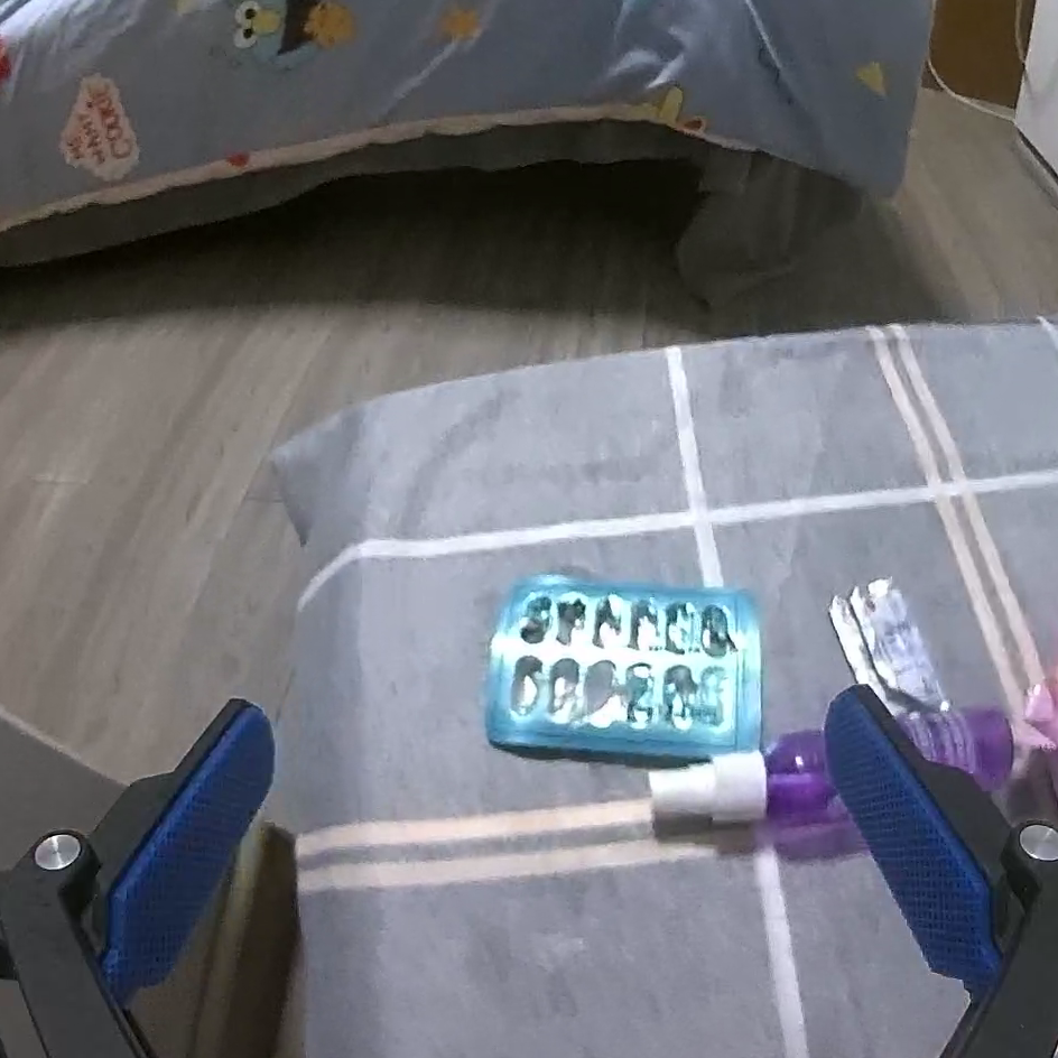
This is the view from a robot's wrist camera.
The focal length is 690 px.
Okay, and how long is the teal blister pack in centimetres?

9.8

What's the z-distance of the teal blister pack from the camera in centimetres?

23.9

